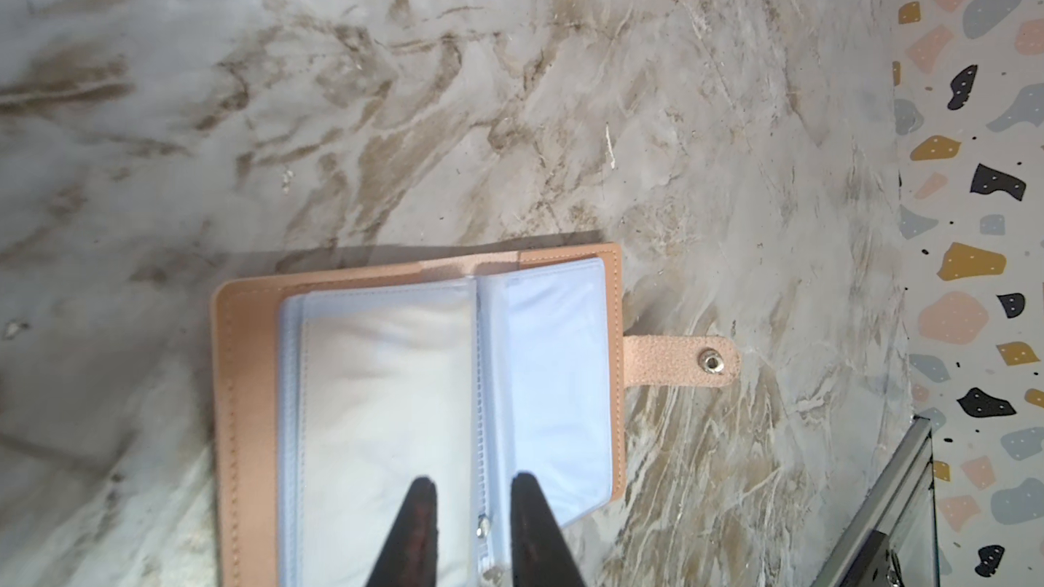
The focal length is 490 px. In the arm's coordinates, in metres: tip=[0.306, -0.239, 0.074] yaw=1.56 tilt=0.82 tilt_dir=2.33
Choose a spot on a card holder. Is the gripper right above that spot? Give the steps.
Card holder: at (245, 411)
Going straight down, the gripper lands at: (348, 437)
Error right in the image ≈ -0.026 m
Error up in the image ≈ 0.011 m
Image right, in the arm's axes = (cos(yaw), sin(yaw)) = (cos(1.56), sin(1.56)) = (0.011, 1.000)
Image up, in the arm's axes = (-sin(yaw), cos(yaw)) = (-1.000, 0.011)
Move = error right × image right + error up × image up = -0.026 × (0.011, 1.000) + 0.011 × (-1.000, 0.011) = (-0.011, -0.026) m
New position = tip + move = (0.306, -0.239) + (-0.011, -0.026) = (0.295, -0.265) m
Length of the move = √((-0.011)² + (-0.026)²) = 0.028 m
Lined up (within 0.02 m)? 0.028 ≥ 0.02, so no
